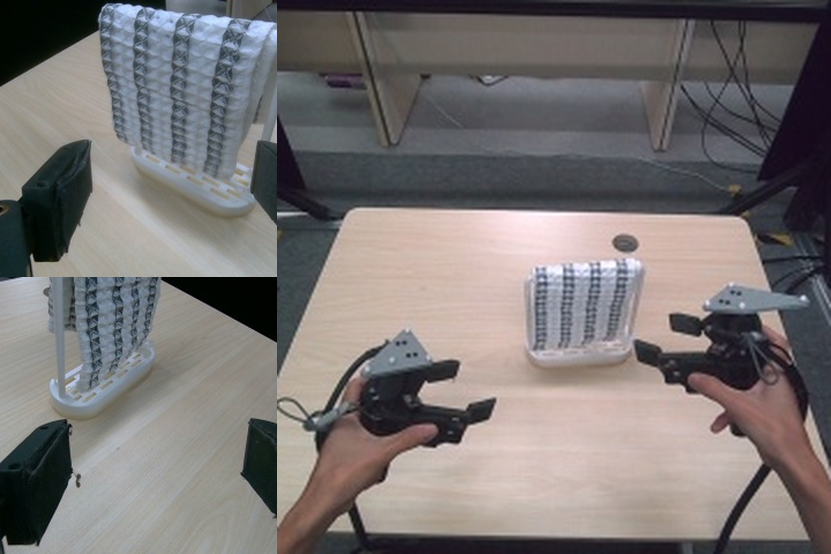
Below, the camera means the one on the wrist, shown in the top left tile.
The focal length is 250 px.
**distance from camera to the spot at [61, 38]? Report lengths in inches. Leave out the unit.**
47.1

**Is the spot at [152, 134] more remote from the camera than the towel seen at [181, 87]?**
yes

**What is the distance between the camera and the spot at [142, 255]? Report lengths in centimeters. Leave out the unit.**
26.0

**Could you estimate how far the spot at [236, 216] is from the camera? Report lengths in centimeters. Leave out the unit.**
26.6

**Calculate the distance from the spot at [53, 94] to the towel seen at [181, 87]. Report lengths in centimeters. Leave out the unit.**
36.2

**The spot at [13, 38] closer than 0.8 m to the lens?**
no

